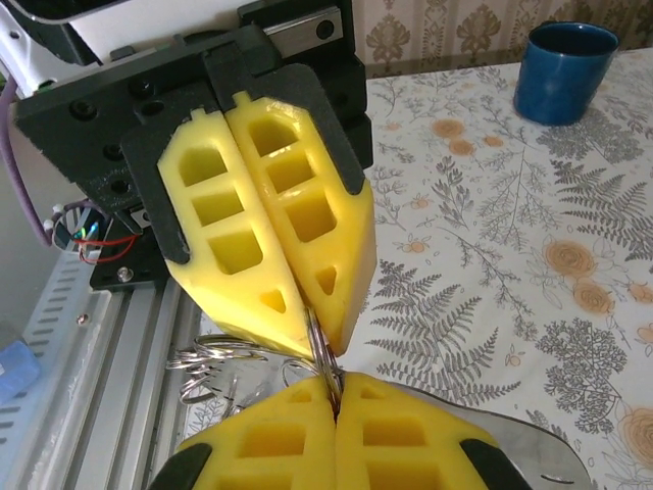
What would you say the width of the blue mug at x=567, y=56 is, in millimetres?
My estimate is 84 millimetres.
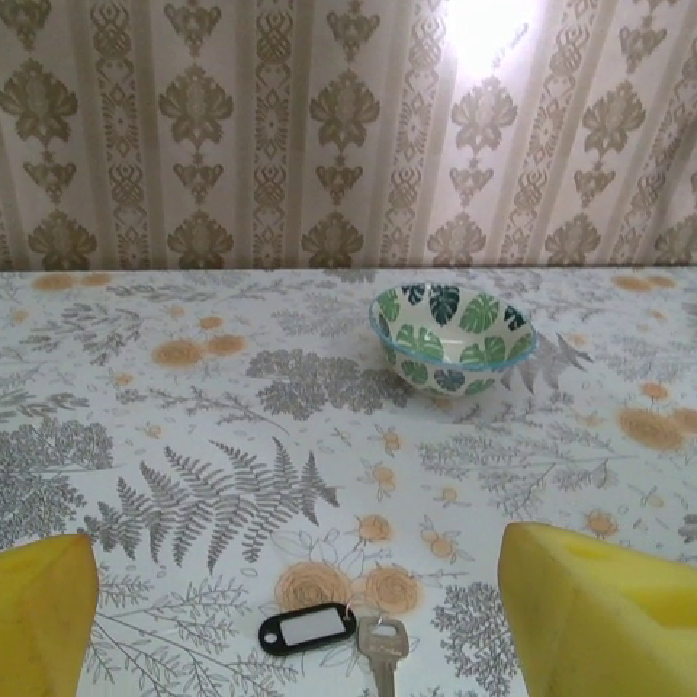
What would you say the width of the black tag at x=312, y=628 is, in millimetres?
My estimate is 19 millimetres.
